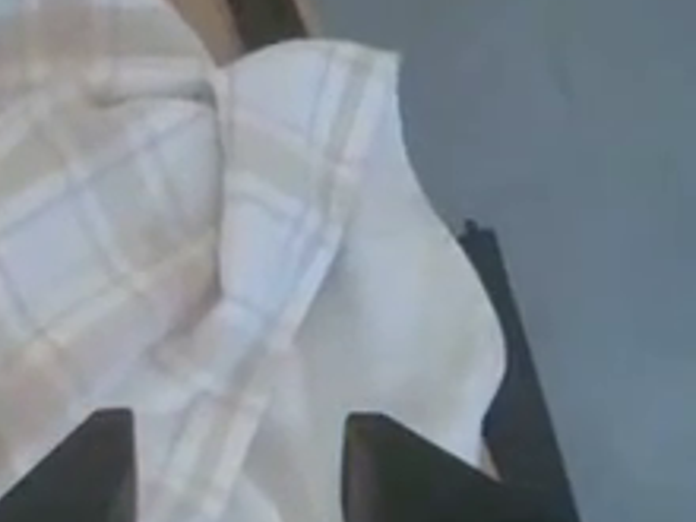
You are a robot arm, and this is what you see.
Q: Could you tell me how far apart pixel (20, 257) and pixel (425, 49) really are? Reply in plain English.
A: Best guess: 1.23 metres.
Q: Could you tell me how far apart pixel (618, 77) and pixel (362, 77) really are? Reply in plain English.
A: Best guess: 1.28 metres.
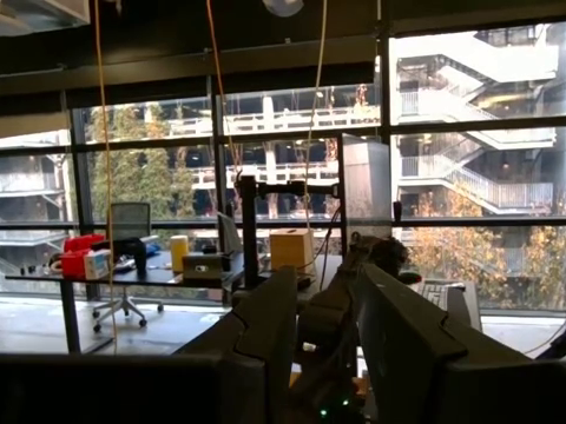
Q: Could you tell me how far apart pixel (380, 42) and pixel (126, 263) really are? Reply in plain English.
A: Best guess: 2.70 metres.
Q: Could you tell me how far apart pixel (375, 355) and pixel (313, 167) really are? Reply in plain English.
A: Best guess: 3.45 metres.
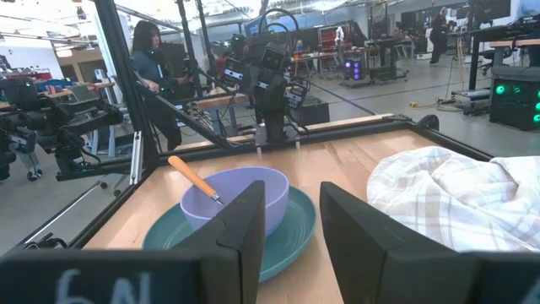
Q: Could you tell me how far apart pixel (457, 99) and pixel (432, 29) really are? Reply in plain English.
A: Best guess: 1.74 metres.
Q: Could you tell me how far apart pixel (141, 221) and pixel (99, 113) really are? Reply in plain English.
A: Best guess: 0.51 metres.
